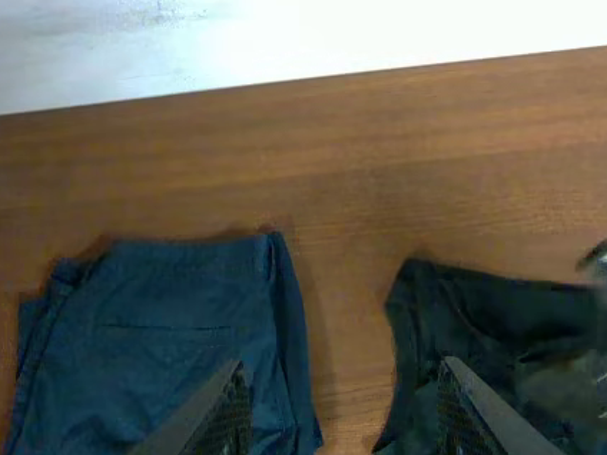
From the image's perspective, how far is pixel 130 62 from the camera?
1.939ft

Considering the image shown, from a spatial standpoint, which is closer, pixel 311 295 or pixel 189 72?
pixel 311 295

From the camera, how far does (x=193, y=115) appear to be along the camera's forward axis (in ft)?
2.041

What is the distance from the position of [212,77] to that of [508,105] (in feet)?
1.264

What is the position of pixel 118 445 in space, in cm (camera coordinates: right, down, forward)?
(-16.4, 19.4, 43.2)

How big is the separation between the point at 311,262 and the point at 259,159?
151 millimetres

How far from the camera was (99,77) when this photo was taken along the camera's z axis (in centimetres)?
61.2

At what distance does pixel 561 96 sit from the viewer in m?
0.558

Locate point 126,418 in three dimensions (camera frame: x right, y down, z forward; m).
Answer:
(-0.159, 0.173, 0.440)

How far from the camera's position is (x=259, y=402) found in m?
0.433

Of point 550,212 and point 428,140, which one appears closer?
point 550,212

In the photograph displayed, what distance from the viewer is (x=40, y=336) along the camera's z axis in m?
0.487

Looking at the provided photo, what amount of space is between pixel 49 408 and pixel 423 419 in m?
0.350

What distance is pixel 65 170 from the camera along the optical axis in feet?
2.004

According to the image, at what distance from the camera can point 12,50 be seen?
568 millimetres

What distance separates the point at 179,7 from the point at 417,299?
0.410 metres

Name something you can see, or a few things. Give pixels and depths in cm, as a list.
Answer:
- white wall (315, 17): 53.6 cm
- T-shirt (516, 346): 44.8 cm

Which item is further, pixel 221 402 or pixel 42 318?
pixel 42 318
